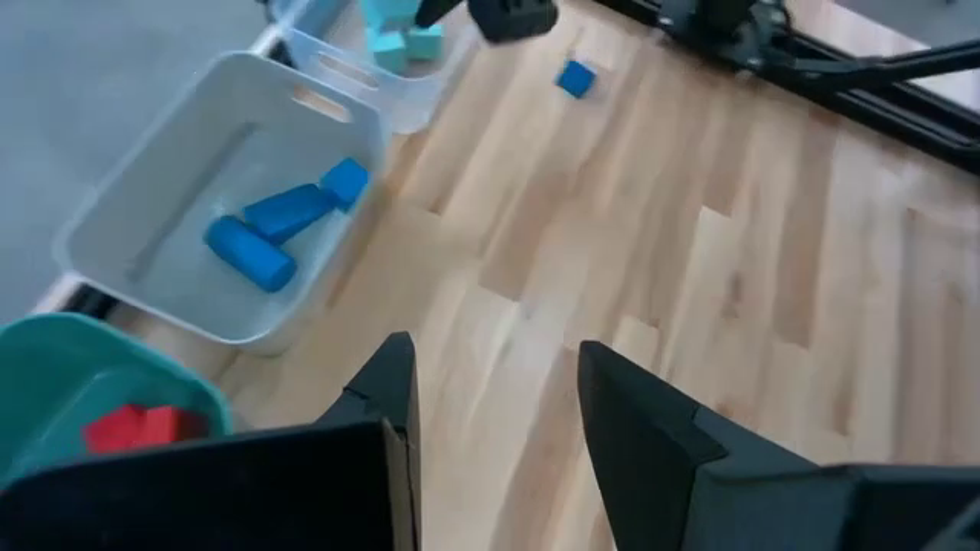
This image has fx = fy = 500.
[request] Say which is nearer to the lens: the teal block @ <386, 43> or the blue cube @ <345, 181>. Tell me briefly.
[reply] The closer one is the blue cube.
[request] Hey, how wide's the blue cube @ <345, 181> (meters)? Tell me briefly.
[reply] Somewhere near 0.035 meters.
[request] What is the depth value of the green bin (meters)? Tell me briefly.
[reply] It's 0.327 meters away.
